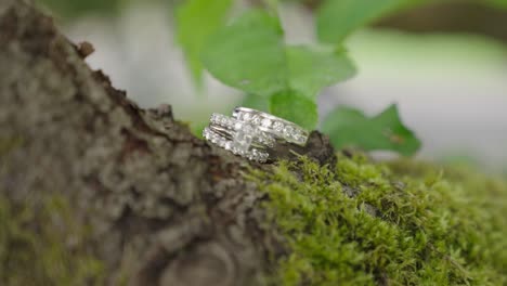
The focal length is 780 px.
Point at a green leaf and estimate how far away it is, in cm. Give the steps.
Location: (371, 131)
Edges: (323, 124), (418, 140)
Size in pixels = √((418 - 323)² + (140 - 124)²) = 96 px
Physical size ≈ 3.1 cm
Depth = focal length × physical size / size in pixels = 780 × 3.1 / 96 = 25.2 cm
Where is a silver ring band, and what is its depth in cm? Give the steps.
Location: (273, 125)
Edges: (234, 109), (307, 139)
Size in pixels = √((307 - 234)² + (139 - 109)²) = 79 px
Physical size ≈ 2.0 cm
Depth = focal length × physical size / size in pixels = 780 × 2.0 / 79 = 19.7 cm
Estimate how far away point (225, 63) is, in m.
0.22
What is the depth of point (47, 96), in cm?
16.3
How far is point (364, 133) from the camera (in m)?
0.26
